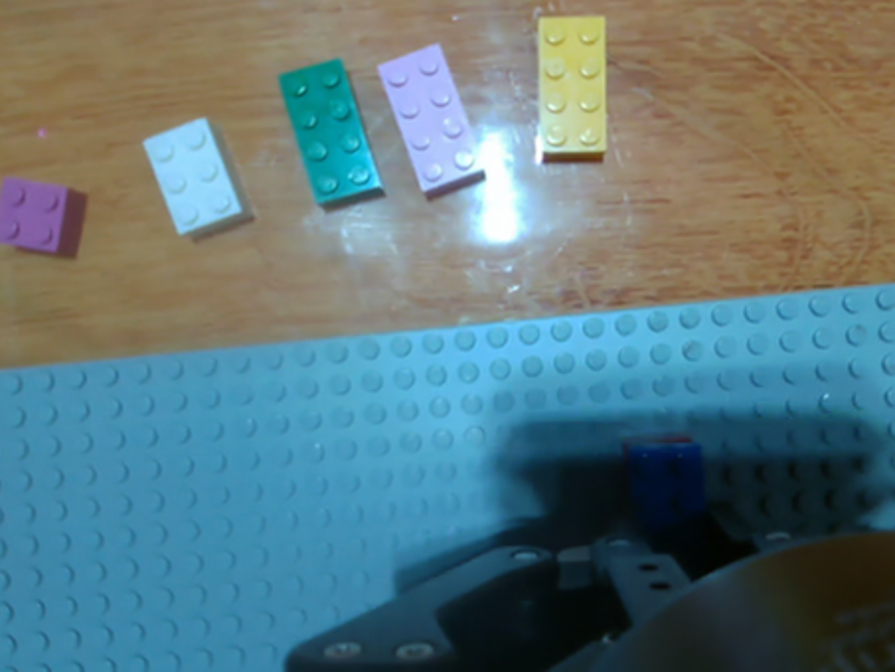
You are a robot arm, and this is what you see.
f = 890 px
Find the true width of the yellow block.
roughly 1.6 centimetres
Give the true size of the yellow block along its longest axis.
roughly 3.3 centimetres
